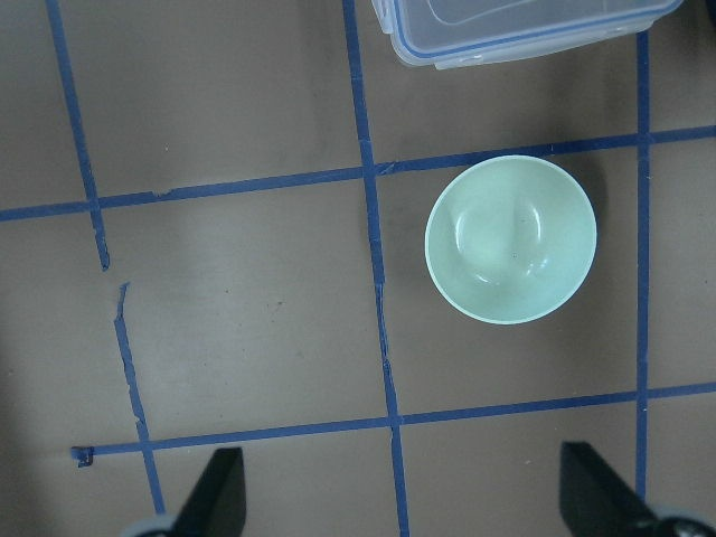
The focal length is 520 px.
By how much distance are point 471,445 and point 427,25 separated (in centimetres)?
37.9

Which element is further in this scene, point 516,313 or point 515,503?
point 515,503

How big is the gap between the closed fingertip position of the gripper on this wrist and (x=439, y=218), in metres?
0.29

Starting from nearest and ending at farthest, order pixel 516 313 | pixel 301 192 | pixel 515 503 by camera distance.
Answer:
pixel 516 313 → pixel 301 192 → pixel 515 503

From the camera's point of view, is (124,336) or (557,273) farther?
(124,336)

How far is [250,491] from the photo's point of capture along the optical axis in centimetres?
52.3

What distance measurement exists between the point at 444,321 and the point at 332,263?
117 millimetres

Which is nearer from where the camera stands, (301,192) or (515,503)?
(301,192)

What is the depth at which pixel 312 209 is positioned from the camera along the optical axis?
1.511 feet

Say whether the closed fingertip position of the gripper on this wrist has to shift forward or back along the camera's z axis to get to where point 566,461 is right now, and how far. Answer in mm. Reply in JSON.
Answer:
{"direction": "back", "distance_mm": 19}

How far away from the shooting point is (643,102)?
0.44 metres

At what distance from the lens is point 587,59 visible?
16.98 inches

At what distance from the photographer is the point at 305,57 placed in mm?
433

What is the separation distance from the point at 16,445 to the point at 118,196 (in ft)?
0.91

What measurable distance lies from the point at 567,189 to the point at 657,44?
15.1 centimetres

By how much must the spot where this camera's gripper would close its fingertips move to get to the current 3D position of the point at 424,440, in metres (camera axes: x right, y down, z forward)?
(0.051, 0.110, 0.349)

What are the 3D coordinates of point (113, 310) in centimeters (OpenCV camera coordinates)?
(-22.8, 3.9, 48.2)

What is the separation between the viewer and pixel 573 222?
1.383 feet

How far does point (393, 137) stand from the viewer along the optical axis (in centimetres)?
44.7

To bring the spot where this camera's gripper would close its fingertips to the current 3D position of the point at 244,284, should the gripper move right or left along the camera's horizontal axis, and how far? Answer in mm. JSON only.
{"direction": "left", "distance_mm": 118}

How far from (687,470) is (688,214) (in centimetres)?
25.7

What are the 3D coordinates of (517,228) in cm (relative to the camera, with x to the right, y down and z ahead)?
(13.8, -3.5, 45.8)

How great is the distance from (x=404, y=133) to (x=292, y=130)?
0.314ft

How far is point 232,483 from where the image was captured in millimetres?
132

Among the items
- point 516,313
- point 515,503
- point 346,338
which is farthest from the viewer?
point 515,503

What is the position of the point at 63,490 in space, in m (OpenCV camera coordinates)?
(-0.301, 0.225, 0.525)

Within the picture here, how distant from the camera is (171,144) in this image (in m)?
0.45
